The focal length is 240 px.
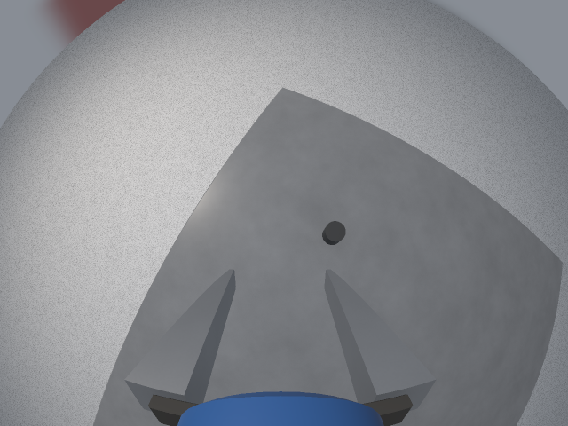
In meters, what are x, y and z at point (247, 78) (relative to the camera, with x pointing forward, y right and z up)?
(1.408, -0.246, 0.899)

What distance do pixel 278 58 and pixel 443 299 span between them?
176.3 centimetres

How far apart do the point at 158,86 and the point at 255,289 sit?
69.78 inches

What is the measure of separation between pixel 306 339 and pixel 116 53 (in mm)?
2862

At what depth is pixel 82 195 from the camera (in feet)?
3.766

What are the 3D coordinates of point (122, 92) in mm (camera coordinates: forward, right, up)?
(1418, -1276, 952)

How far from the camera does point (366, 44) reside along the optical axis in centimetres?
158.2

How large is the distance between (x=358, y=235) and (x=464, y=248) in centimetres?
17.8

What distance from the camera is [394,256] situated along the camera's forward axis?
0.280 meters

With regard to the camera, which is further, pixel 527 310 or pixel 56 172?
pixel 56 172

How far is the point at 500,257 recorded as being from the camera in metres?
0.275

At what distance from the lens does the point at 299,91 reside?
4.483 ft

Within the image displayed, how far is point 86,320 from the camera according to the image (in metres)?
0.919

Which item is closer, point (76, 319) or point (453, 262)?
point (453, 262)

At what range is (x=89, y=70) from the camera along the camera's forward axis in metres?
1.588

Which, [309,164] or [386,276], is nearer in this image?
[386,276]

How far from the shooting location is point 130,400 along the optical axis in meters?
0.210

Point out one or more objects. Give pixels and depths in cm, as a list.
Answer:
- cylinder [334, 232]: 26.7 cm
